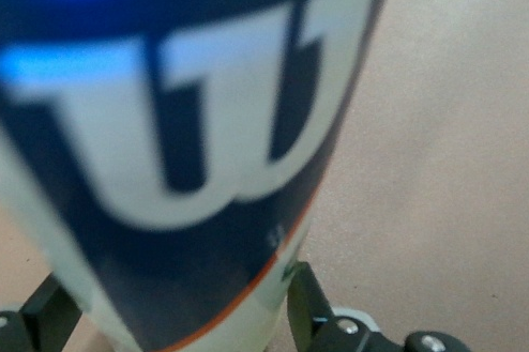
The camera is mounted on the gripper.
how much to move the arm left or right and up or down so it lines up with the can That's 2mm to the left and 84mm up.
